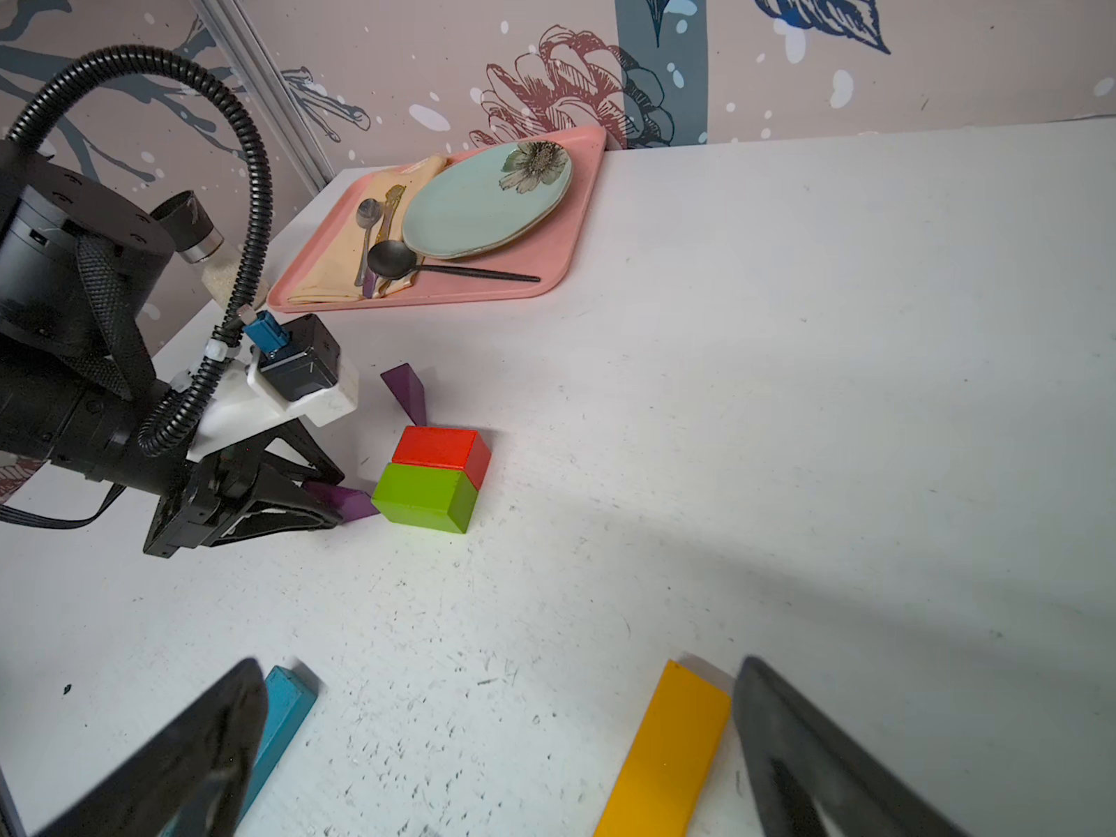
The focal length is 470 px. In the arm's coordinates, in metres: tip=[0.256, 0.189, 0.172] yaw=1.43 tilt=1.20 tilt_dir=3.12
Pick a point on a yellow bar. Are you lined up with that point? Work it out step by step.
Yellow bar: at (654, 797)
Spot straight below the gripper: (608, 776)
Offset right in the image ≈ 0.019 m
Offset up in the image ≈ -0.008 m
Image right, in the arm's axes = (cos(yaw), sin(yaw)) = (cos(1.43), sin(1.43)) = (0.140, 0.990)
Image up, in the arm's axes = (-sin(yaw), cos(yaw)) = (-0.990, 0.140)
Move = offset right × image right + offset up × image up = 0.019 × (0.140, 0.990) + (-0.008) × (-0.990, 0.140) = (0.011, 0.018) m
New position = tip + move = (0.256, 0.189) + (0.011, 0.018) = (0.267, 0.207) m
Distance to move = √(0.011² + 0.018²) = 0.021 m
Lined up (within 0.02 m)? 0.021 ≥ 0.02, so no
